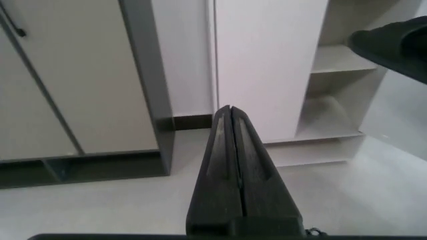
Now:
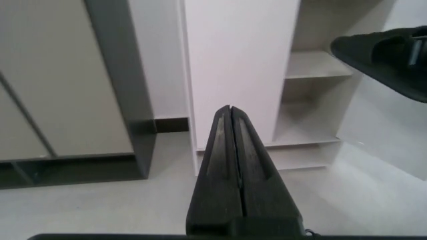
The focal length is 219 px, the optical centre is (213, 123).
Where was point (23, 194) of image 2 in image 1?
[52, 191]
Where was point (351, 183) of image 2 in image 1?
[373, 177]
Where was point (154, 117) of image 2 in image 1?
[173, 114]
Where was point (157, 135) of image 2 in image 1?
[176, 132]
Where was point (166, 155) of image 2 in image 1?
[186, 152]
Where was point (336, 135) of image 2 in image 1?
[359, 129]
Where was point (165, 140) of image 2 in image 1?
[185, 137]
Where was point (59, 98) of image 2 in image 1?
[90, 97]
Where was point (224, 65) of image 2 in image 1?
[251, 61]
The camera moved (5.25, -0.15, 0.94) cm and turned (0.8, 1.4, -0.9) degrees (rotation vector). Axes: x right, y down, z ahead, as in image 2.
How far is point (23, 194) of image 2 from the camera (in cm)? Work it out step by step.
Same point in image 1: (52, 191)
Lens distortion: small
Without the rotation = (52, 191) rotated by (-0.8, -1.4, 0.9) degrees = (42, 193)
Disparity in x = 42 − 23 = 19 px
Pixels from centre = 42 − 213 = -171 px
Depth = (focal length × move right − pixels from centre × move ahead) / disparity = (219 × 5.25 − (-171) × 0.94) / 19 = (1149.75 − (-160.74)) / 19 = 1310.49 / 19 = 69.0 cm
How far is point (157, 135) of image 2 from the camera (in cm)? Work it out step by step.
Same point in image 1: (176, 132)
Lens distortion: small
Without the rotation = (176, 132) rotated by (-0.8, -1.4, 0.9) degrees = (170, 134)
Disparity in x = 170 − 157 = 13 px
Pixels from centre = 170 − 213 = -43 px
Depth = (focal length × move right − pixels from centre × move ahead) / disparity = (219 × 5.25 − (-43) × 0.94) / 13 = (1149.75 − (-40.42)) / 13 = 1190.17 / 13 = 91.6 cm
